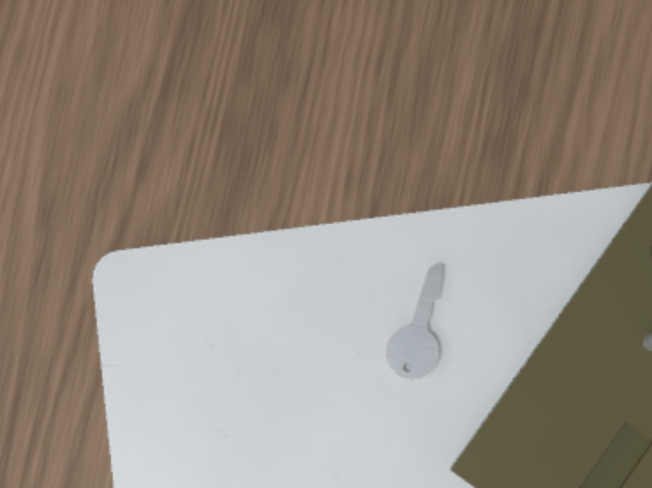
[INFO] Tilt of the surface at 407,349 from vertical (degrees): 90°
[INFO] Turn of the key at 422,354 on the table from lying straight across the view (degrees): 63°
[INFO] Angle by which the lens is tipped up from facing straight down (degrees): 9°
